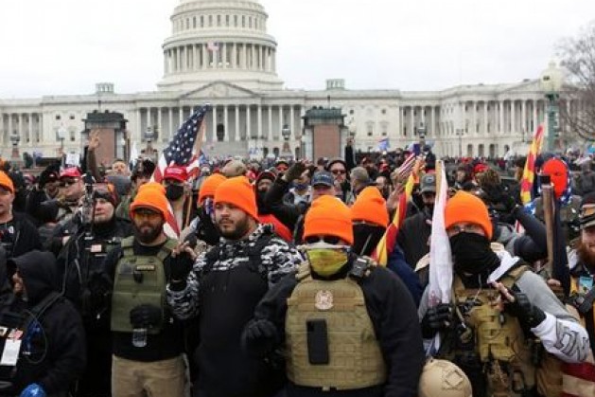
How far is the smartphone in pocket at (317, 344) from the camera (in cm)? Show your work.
Edges: (317, 318), (320, 365)
Physical size ≈ 26.4 cm
Size in pixels = √((320 − 317)² + (365 − 318)²) = 47 px
Focal length ≈ 760 px
Depth = focal length × physical size ÷ size in pixels = 760 × 26.4 ÷ 47 = 426.9 cm
